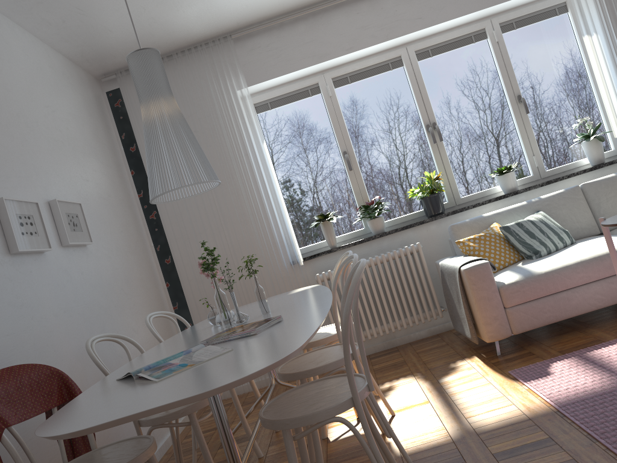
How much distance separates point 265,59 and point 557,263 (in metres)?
2.79

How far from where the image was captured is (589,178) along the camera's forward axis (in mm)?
4384

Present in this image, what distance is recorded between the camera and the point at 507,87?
462cm

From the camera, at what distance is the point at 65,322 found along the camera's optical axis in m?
2.86

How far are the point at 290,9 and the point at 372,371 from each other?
9.68 ft

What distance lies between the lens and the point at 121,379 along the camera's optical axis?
1.86 metres

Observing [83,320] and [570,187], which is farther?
[570,187]

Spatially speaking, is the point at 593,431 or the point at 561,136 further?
the point at 561,136

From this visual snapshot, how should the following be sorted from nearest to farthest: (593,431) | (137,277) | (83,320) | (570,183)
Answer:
(593,431) → (83,320) → (137,277) → (570,183)

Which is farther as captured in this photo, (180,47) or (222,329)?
(180,47)

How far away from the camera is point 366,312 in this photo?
4.25m

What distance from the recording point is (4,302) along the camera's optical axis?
2.40 metres

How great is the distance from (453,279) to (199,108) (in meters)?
2.46

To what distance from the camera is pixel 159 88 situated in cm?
211

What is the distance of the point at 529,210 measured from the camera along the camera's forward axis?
406cm

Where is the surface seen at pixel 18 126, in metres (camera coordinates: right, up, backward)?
(-1.63, 0.64, -3.01)

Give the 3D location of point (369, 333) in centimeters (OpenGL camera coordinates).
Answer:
(48, -74, -425)

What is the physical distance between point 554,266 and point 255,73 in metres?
2.78

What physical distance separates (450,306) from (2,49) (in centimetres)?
333

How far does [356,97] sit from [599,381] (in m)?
3.09

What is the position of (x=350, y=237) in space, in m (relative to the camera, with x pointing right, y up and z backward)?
(0.37, 0.03, -4.68)

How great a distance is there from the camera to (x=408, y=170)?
470 centimetres

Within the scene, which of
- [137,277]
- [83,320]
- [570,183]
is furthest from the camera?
[570,183]
